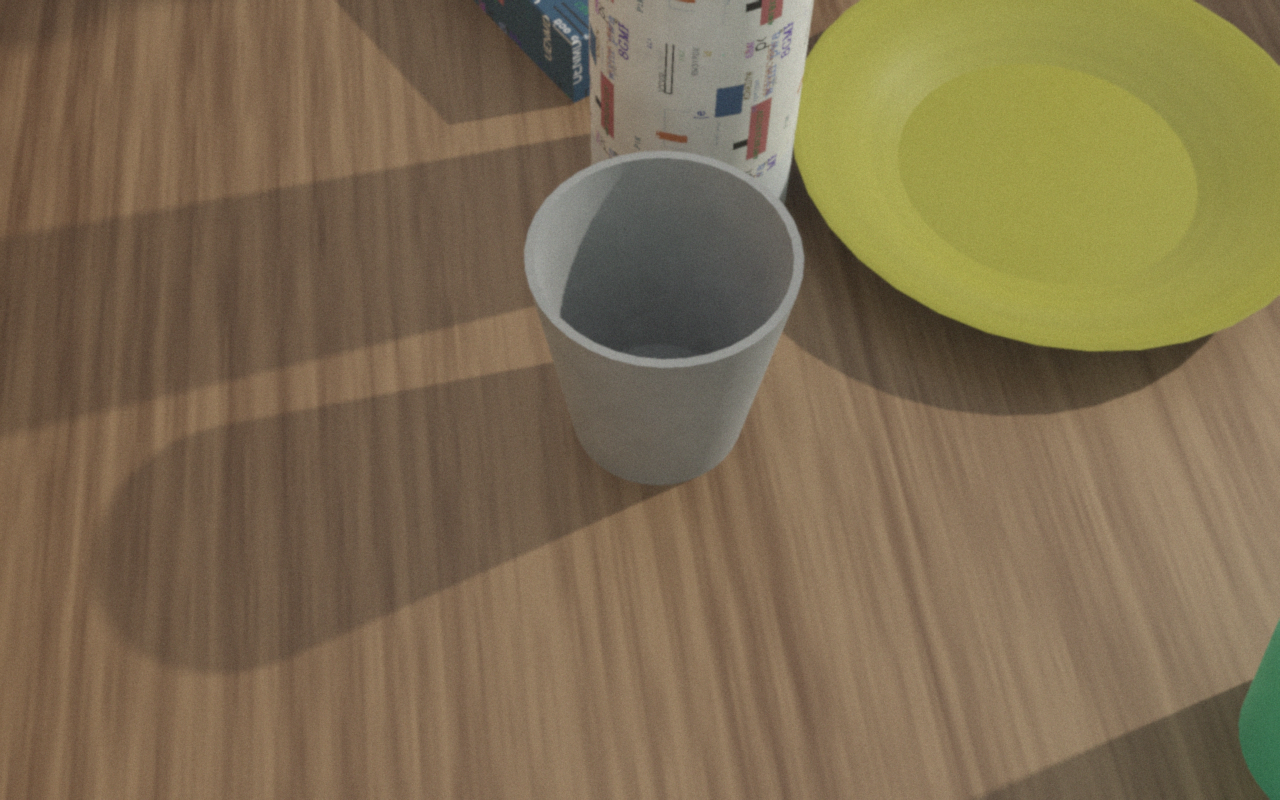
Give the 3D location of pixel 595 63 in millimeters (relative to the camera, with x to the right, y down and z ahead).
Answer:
(-15, -116, 530)

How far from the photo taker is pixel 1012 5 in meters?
0.644

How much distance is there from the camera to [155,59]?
638 mm

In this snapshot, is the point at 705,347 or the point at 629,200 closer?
the point at 629,200

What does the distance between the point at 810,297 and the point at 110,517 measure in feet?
0.852

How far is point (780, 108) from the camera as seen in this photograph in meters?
0.531

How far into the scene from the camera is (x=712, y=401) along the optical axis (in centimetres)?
47.4

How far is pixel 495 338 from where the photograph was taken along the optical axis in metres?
0.560

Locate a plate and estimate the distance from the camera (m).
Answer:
[1051,163], 0.607 m

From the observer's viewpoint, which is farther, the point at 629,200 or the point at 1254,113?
the point at 1254,113

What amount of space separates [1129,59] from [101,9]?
43.3 cm

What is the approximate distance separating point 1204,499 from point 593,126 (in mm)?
252

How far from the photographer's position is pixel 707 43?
490 millimetres

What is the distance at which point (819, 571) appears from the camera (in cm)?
50.8

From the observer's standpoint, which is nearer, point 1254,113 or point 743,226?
point 743,226

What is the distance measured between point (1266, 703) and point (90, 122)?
481 millimetres

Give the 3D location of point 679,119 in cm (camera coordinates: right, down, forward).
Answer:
(1.3, -9.5, 51.9)

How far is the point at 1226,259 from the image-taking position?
571mm
